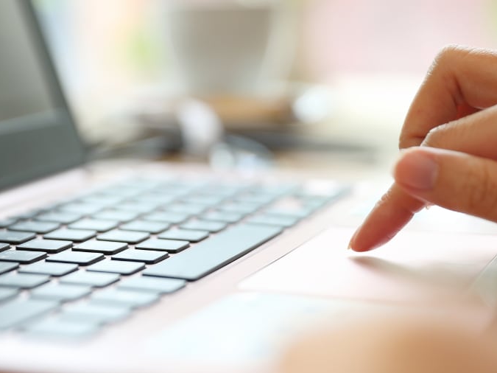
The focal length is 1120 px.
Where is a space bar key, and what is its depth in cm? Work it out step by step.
Location: (213, 251)
Edge pixels: (145, 274), (281, 228)
Size in the image = sqrt((281 - 145)^2 + (274 - 228)^2) = 144 px
True size ≈ 5.2 cm
Depth = focal length * true size / size in the image = 1120 * 5.2 / 144 = 40.4 cm
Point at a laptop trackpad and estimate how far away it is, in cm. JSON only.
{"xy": [381, 267], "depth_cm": 39.3}
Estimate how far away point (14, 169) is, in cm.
53.8
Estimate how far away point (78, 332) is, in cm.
32.0
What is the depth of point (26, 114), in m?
0.568
